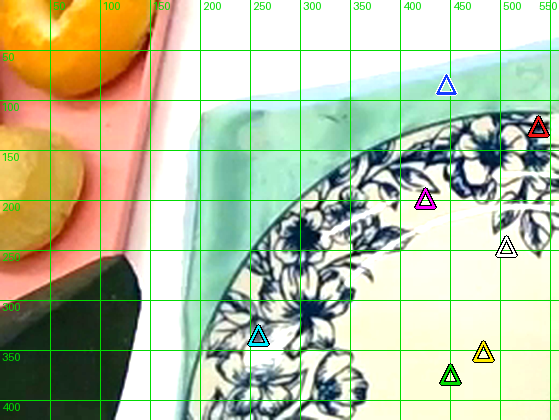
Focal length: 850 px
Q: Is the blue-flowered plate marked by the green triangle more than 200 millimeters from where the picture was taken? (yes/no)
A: yes
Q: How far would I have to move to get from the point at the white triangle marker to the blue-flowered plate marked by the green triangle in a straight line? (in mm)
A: 49
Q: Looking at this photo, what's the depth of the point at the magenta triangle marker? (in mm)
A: 318
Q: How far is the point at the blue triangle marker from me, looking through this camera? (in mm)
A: 340
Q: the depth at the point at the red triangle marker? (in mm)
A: 300
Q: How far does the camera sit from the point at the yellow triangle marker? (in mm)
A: 289
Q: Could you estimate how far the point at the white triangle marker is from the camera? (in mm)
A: 300
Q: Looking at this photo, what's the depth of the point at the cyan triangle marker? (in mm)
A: 322
